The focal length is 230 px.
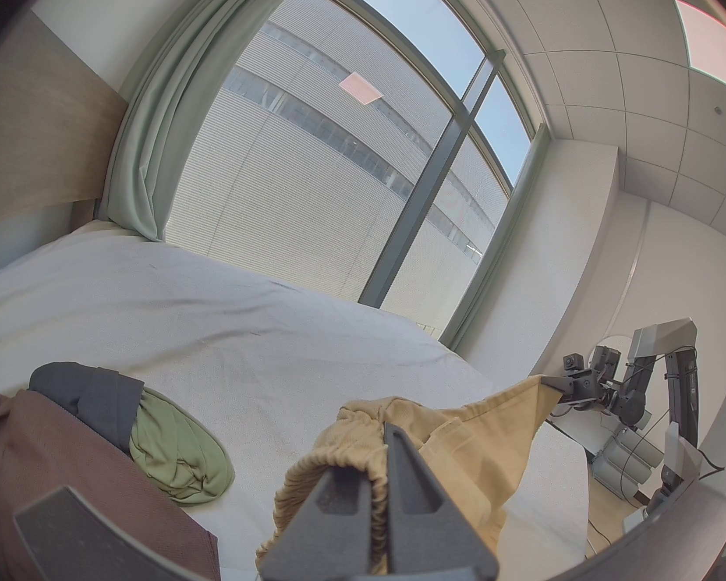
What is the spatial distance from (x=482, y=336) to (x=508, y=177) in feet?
5.47

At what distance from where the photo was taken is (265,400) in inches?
13.59

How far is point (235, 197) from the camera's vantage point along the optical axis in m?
0.99

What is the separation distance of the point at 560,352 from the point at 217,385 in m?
2.88

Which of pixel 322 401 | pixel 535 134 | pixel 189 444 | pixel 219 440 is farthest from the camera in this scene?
pixel 535 134

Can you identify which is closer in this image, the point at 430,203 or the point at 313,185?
the point at 313,185

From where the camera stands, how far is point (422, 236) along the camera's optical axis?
1.65 m

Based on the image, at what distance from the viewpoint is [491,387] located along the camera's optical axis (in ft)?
3.25

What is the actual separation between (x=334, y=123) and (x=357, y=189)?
0.40 meters

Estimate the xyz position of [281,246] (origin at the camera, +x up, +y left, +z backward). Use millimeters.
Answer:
(245, 451, -1225)

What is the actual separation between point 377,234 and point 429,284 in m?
0.66

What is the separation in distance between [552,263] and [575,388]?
79.39 inches

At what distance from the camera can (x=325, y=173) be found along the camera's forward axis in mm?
1199

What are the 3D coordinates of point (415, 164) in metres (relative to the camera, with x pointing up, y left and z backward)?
(0.892, -0.358, -1.482)

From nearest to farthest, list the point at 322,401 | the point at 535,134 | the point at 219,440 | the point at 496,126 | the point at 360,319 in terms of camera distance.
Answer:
the point at 219,440
the point at 322,401
the point at 360,319
the point at 496,126
the point at 535,134

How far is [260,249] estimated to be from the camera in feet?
3.82

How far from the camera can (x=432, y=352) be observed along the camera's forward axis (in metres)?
1.14

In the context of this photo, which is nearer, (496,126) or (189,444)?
(189,444)

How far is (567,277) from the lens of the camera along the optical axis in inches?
62.05

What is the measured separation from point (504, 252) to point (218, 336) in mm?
2344

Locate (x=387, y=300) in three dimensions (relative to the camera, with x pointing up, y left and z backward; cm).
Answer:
(-7.1, -17.7, -167.3)

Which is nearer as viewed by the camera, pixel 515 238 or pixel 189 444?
pixel 189 444

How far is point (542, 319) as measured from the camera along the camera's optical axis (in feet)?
5.43
